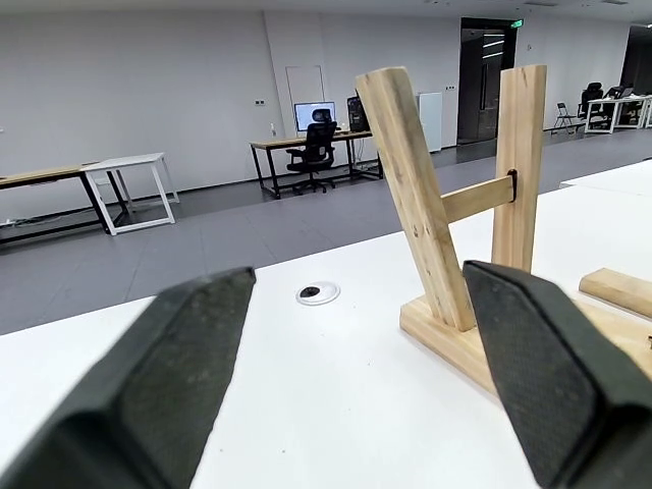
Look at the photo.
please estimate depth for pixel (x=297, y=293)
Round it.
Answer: It's 41 cm away.
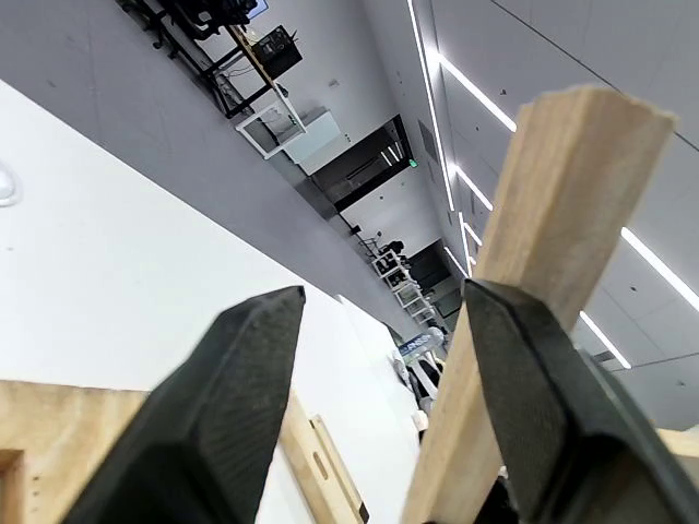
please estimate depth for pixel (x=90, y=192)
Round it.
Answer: It's 31 cm away.
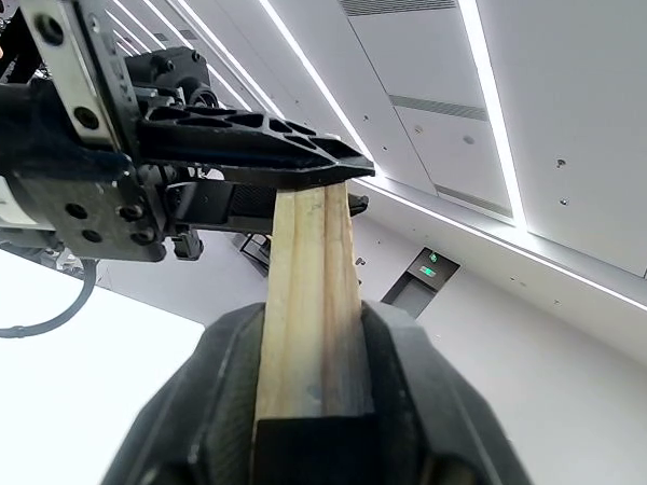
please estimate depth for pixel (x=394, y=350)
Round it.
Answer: It's 7 cm away.
